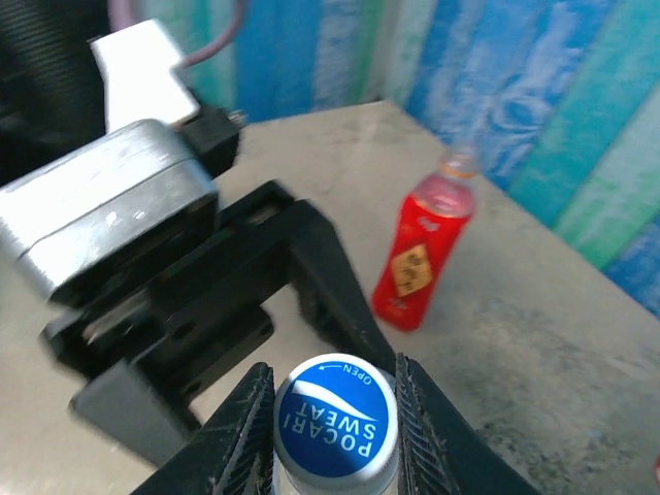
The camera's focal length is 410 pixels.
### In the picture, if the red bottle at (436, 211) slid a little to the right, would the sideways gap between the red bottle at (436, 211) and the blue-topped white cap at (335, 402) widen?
yes

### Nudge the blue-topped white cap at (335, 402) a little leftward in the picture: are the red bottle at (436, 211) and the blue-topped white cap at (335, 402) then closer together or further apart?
further apart

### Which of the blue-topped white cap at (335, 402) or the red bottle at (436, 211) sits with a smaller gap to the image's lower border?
the blue-topped white cap

